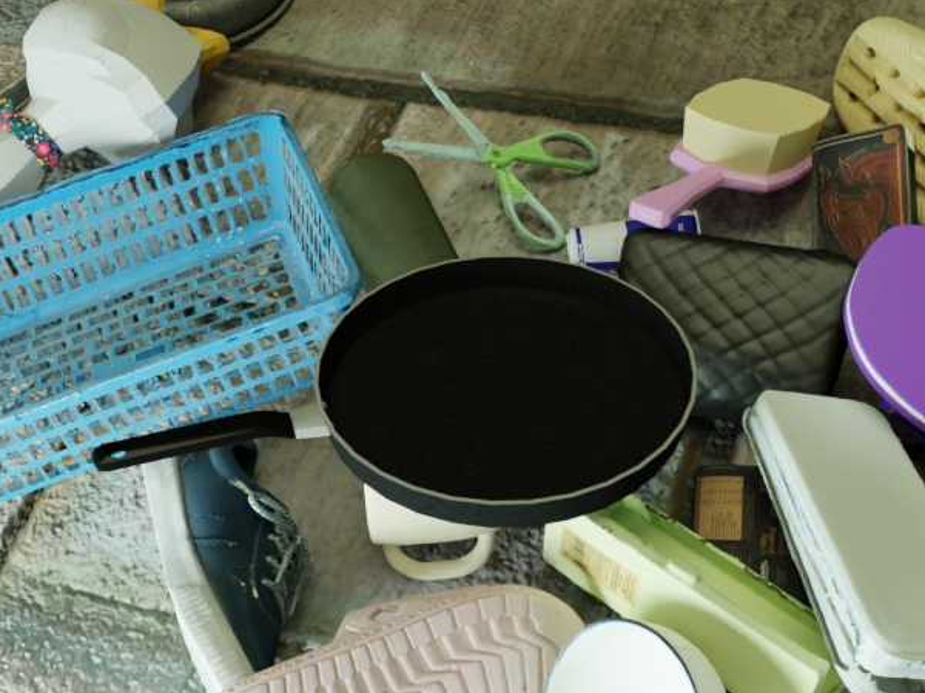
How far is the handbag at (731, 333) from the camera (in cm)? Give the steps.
Endpoints: (617, 268), (855, 268)
Physical span ≈ 15.7 cm
Span in the image = 855 - 617 = 238 px
Focal length ≈ 1410 px
Distance from the camera = focal length · physical span / span in the image = 1410 · 15.7 / 238 = 93.0 cm
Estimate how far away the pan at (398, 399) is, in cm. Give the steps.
Endpoints: (95, 467), (694, 372)
Physical span ≈ 35.8 cm
Span in the image = √((694 - 95)² + (467 - 372)²) = 606 px
Distance from the camera = focal length · physical span / span in the image = 1410 · 35.8 / 606 = 83.3 cm
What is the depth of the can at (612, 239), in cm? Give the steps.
Endpoints: (566, 253), (700, 231)
Physical span ≈ 9.8 cm
Span in the image = √((700 - 566)² + (253 - 231)²) = 136 px
Distance from the camera = focal length · physical span / span in the image = 1410 · 9.8 / 136 = 101.6 cm
